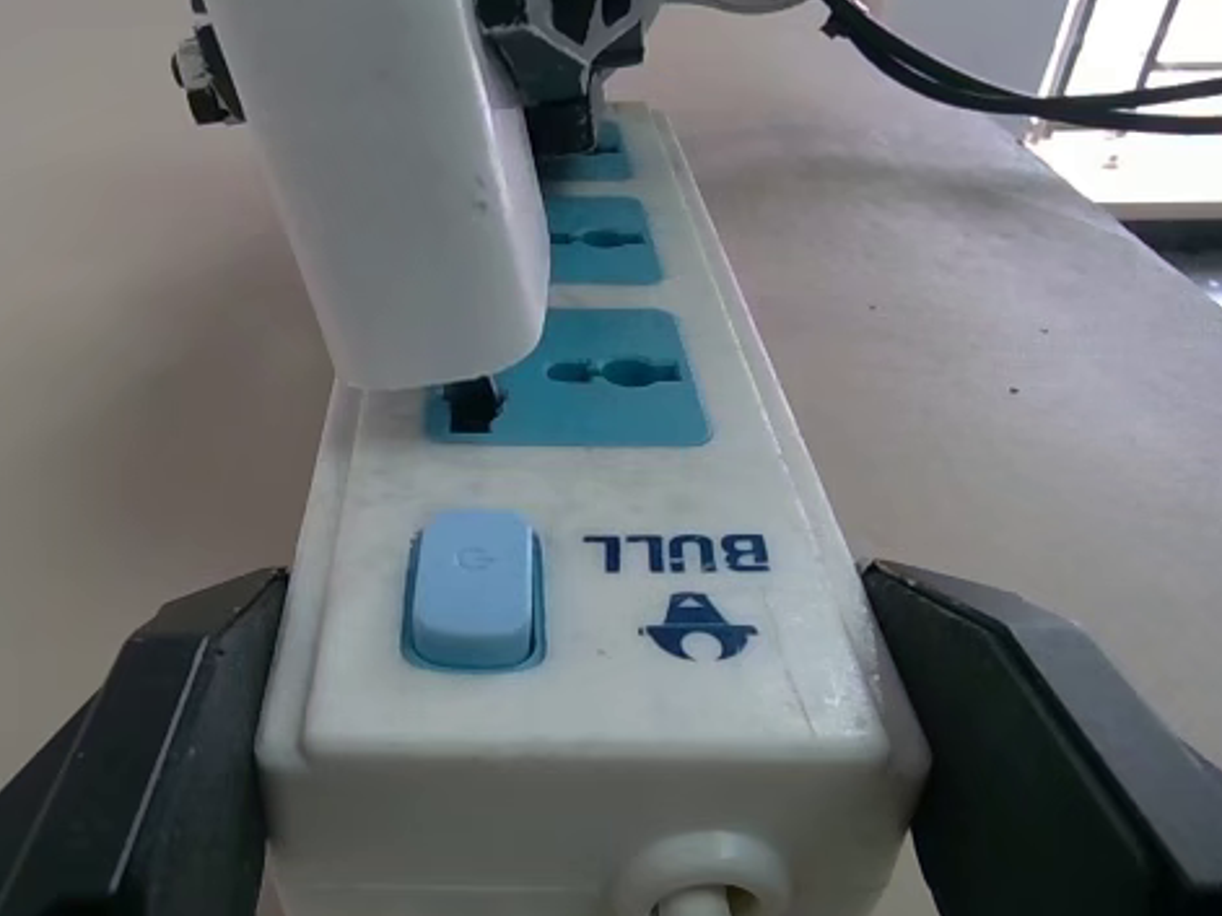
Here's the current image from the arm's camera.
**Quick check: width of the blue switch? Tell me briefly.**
Maybe 0.012 meters.

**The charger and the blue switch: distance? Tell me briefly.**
Just about 0.041 meters.

